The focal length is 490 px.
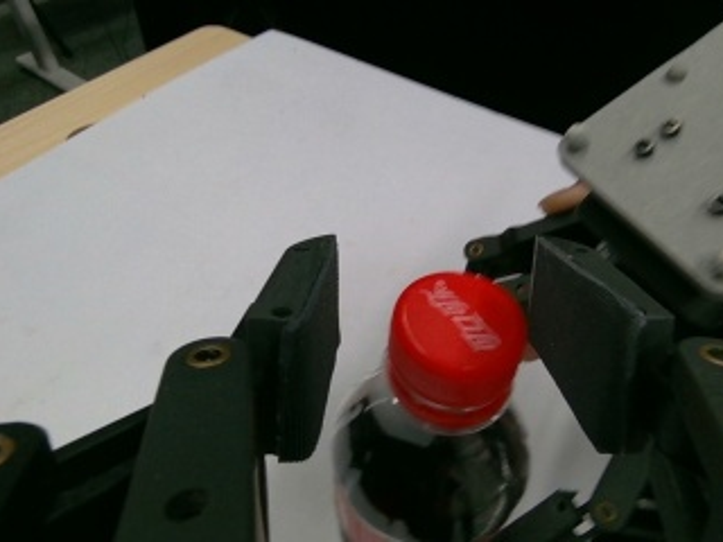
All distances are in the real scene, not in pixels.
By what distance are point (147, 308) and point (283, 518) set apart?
0.168 meters

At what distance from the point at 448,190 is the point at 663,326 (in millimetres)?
367

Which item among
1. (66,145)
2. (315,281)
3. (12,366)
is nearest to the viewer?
(315,281)

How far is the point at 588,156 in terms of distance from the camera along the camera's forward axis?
4.66 inches

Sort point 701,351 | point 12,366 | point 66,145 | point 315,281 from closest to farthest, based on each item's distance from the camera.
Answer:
1. point 701,351
2. point 315,281
3. point 12,366
4. point 66,145

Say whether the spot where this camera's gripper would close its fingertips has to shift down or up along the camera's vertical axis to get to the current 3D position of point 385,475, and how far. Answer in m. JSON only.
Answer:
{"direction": "down", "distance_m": 0.054}

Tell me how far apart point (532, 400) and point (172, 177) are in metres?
0.336

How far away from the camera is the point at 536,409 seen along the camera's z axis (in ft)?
1.004

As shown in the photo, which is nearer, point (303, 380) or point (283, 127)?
point (303, 380)

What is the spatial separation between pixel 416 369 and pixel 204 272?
0.936 ft

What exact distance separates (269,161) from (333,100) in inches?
4.51

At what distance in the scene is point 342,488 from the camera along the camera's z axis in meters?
0.144

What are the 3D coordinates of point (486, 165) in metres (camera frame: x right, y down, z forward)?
(0.119, -0.100, 0.457)

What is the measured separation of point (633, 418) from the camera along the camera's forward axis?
0.257ft

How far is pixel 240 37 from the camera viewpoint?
620mm

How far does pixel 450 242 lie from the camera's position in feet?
1.288

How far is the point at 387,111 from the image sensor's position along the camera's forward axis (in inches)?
19.86

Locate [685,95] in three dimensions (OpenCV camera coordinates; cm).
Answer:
(7.9, -4.3, 11.3)

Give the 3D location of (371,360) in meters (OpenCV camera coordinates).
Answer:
(0.007, 0.059, 0.324)

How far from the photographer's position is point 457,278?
12.1 centimetres

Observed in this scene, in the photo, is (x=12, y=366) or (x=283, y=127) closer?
(x=12, y=366)

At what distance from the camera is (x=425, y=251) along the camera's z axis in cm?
38.6

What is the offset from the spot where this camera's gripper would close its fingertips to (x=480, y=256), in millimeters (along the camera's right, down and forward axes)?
(26, -8, 75)

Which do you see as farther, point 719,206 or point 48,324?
point 48,324

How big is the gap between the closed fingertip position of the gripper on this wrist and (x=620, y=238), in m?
0.059

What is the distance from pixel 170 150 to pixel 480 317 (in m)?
0.404

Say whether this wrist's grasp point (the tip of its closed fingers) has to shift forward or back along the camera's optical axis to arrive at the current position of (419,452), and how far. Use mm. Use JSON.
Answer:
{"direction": "forward", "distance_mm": 18}
